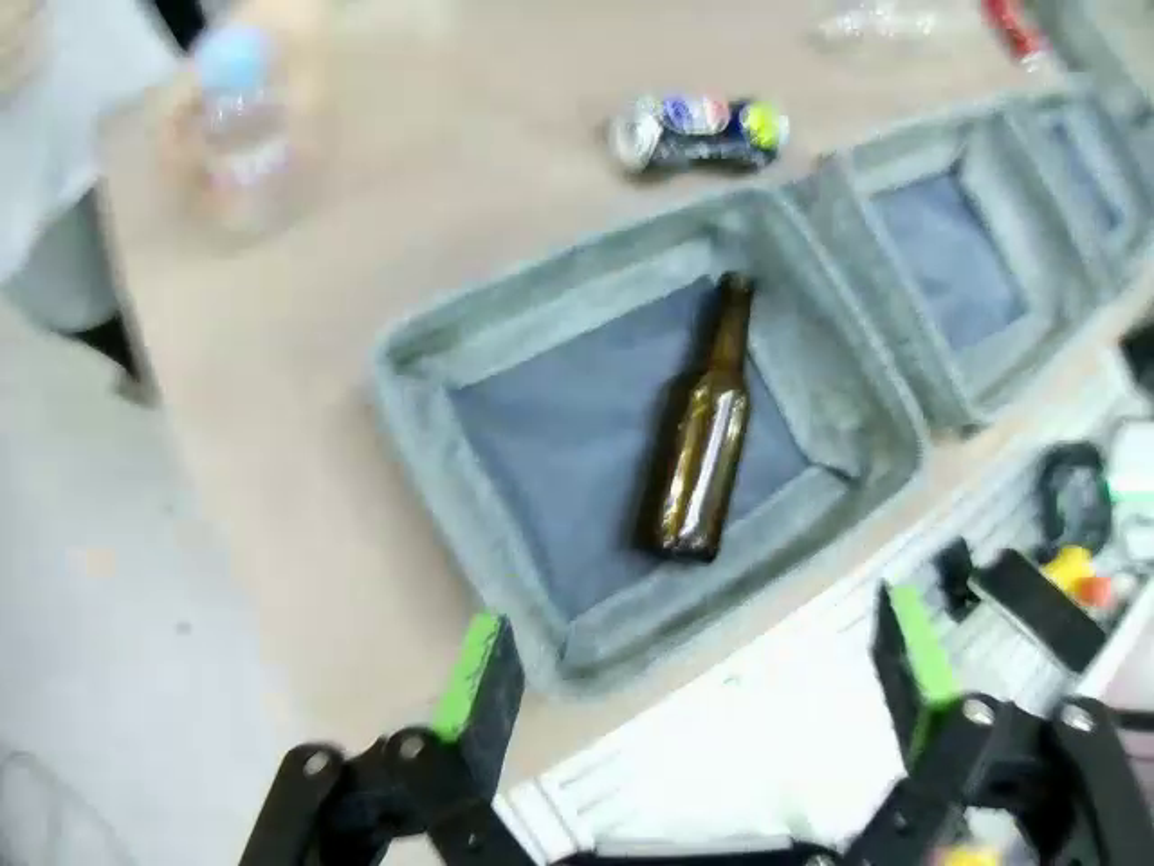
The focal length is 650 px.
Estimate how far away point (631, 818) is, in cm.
50.7
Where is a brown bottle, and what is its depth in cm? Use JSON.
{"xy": [698, 455], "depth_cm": 37.6}
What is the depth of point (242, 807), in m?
1.022
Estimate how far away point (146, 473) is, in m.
1.104
